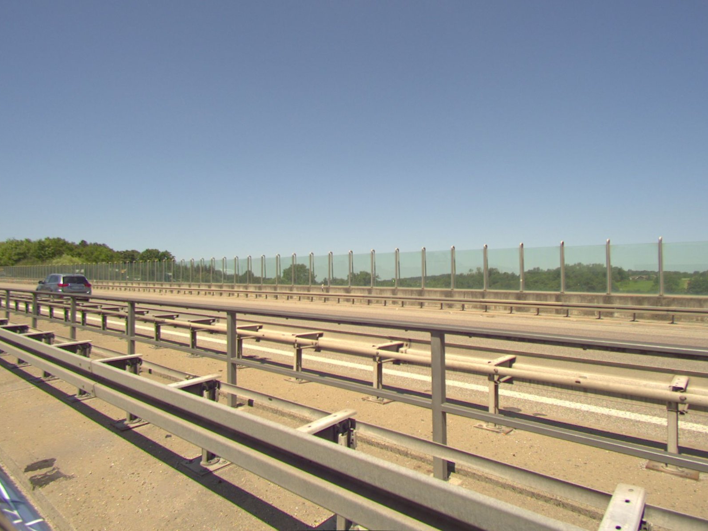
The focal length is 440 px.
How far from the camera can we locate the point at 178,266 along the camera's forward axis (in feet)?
154

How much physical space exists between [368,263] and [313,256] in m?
5.73

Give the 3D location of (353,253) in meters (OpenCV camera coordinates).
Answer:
(-0.05, -0.81, 31.22)

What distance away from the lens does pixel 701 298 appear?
59.8ft

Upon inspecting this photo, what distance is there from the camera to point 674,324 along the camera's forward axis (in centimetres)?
1787

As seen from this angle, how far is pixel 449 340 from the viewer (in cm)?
1145

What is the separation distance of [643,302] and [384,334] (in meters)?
13.7

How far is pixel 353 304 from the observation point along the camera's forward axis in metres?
30.2

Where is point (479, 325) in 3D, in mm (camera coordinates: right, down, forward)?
(4713, 2198, 16750)

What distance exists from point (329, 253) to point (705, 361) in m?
24.9

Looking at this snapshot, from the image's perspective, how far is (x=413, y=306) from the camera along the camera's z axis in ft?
89.3

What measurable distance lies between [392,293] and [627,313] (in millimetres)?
12878

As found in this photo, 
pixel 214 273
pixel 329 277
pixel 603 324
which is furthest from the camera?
pixel 214 273

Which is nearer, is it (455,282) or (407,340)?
(407,340)

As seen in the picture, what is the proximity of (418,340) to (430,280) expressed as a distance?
15719 millimetres

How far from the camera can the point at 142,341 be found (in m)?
9.17

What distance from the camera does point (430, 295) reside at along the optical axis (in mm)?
26513

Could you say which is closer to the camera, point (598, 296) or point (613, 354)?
point (613, 354)

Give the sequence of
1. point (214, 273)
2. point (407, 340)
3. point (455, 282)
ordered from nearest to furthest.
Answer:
point (407, 340), point (455, 282), point (214, 273)

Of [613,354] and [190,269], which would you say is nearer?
[613,354]

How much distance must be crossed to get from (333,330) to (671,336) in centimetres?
1076

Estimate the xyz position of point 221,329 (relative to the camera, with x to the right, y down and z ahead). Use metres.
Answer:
(-2.01, 0.94, 6.66)

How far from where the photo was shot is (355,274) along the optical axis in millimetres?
31042
